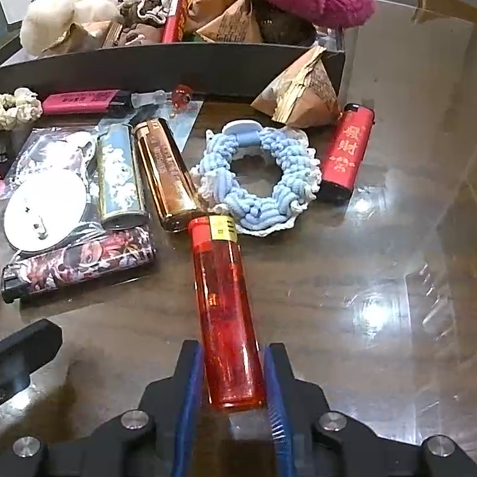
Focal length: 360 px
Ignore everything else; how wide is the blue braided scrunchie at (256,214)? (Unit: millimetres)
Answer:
59 millimetres
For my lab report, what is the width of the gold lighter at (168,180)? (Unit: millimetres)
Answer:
20 millimetres
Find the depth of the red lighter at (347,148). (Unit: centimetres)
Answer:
18.0 centimetres
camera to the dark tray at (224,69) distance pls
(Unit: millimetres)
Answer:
208 millimetres
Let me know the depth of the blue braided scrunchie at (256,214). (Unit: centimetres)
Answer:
16.1 centimetres
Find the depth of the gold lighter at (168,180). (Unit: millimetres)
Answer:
172 millimetres
